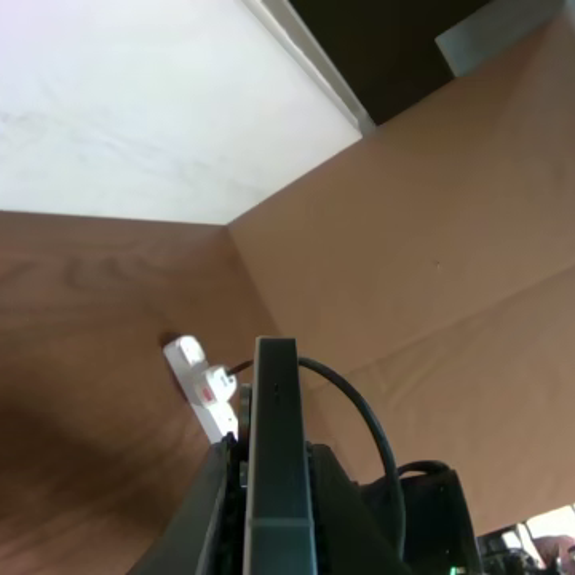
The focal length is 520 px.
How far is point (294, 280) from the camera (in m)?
1.130
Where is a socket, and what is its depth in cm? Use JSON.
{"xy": [200, 379], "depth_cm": 71.9}
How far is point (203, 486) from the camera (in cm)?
7.7
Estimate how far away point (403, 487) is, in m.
0.305
